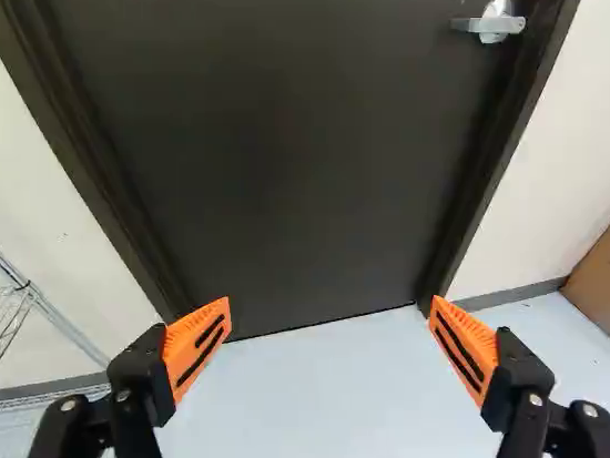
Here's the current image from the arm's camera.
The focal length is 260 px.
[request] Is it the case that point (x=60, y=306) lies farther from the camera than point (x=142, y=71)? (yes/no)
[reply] Yes
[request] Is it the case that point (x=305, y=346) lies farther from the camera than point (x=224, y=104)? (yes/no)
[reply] Yes
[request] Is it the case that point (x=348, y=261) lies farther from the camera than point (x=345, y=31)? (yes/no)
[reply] Yes
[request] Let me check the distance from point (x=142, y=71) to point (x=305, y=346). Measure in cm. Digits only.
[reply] 92.3
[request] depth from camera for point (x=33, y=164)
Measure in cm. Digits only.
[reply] 55.7
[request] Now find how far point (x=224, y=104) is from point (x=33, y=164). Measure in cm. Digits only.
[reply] 39.2
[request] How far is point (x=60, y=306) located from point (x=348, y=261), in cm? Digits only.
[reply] 85.7
